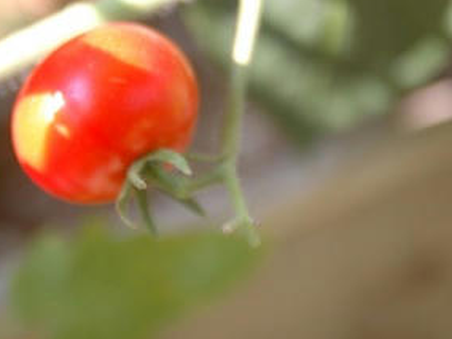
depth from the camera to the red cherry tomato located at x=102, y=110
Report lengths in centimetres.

~22.0 cm.

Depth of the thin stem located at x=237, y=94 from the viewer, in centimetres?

~22.3 cm.

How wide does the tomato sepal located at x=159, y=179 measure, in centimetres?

~1.1 cm.

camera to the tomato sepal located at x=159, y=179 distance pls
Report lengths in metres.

~0.222 m.

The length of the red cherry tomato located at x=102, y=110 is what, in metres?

~0.025 m.

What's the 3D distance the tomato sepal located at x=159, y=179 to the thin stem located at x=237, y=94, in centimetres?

~1.5 cm.

